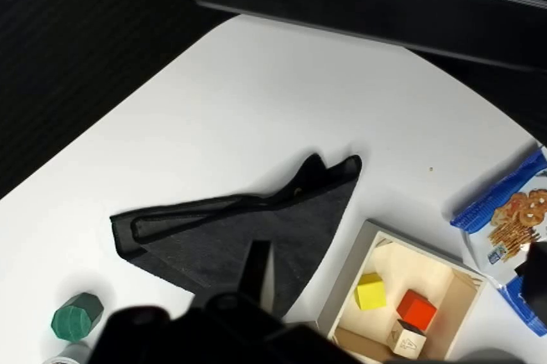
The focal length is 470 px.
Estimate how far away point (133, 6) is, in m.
1.195
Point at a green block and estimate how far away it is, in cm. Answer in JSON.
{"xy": [77, 316], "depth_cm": 47.9}
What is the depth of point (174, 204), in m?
0.511
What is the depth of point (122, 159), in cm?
50.0
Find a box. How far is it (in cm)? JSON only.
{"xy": [416, 268], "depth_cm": 54.6}
